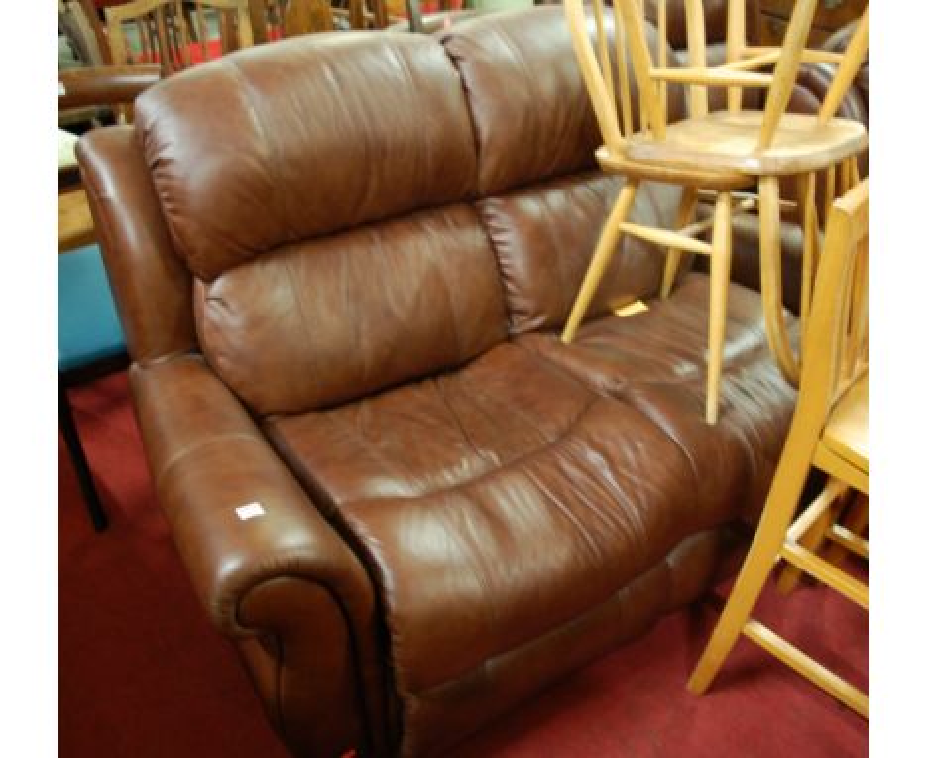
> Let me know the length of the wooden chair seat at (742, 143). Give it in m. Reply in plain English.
It measures roughly 0.41 m.
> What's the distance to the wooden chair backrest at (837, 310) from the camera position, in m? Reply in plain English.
I'd estimate 1.48 m.
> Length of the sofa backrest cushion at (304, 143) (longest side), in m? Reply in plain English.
close to 0.54 m
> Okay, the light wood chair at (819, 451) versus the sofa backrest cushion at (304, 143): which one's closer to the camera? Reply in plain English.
The light wood chair, I think.
